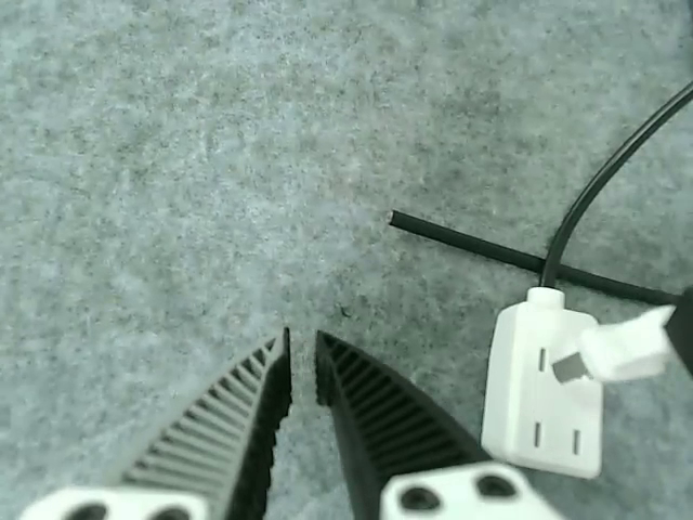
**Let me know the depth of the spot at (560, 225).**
about 17.6 cm

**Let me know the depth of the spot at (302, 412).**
about 15.8 cm

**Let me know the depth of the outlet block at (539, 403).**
about 14.4 cm

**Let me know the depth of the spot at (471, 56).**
about 18.8 cm

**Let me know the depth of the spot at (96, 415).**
about 15.4 cm

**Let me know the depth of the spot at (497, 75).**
about 18.8 cm

